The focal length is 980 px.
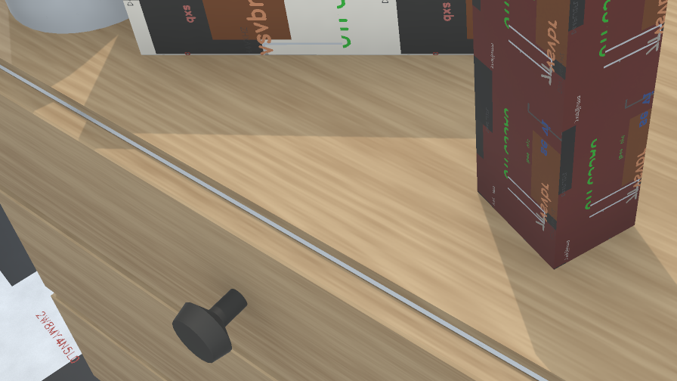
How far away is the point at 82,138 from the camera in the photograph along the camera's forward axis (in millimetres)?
429

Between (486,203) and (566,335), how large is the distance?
2.52 inches

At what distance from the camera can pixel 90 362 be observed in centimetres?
70.3

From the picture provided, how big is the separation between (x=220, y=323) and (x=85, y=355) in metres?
0.330

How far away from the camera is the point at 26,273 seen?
0.957 metres

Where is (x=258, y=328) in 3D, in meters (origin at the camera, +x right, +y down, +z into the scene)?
(-0.035, 0.060, 0.428)

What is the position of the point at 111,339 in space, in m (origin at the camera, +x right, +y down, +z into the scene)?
(-0.144, 0.094, 0.621)

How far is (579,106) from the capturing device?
0.288m

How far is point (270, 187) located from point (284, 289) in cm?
4.0

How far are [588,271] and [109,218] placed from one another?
9.29 inches

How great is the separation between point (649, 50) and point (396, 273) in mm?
116

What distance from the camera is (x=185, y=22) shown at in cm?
43.4

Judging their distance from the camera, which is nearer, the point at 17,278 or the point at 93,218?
the point at 93,218

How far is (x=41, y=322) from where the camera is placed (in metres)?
0.912

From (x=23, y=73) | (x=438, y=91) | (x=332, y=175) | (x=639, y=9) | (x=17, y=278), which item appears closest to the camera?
(x=639, y=9)

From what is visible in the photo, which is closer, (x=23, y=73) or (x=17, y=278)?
(x=23, y=73)

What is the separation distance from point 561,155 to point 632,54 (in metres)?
0.036

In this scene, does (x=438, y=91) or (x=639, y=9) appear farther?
(x=438, y=91)

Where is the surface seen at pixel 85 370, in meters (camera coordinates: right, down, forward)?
(-0.224, 0.159, 0.868)

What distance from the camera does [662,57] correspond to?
40.8cm

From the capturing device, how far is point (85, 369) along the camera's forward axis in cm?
86.9

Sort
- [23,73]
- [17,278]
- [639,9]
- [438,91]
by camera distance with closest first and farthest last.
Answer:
[639,9] < [438,91] < [23,73] < [17,278]

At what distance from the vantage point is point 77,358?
0.878 m
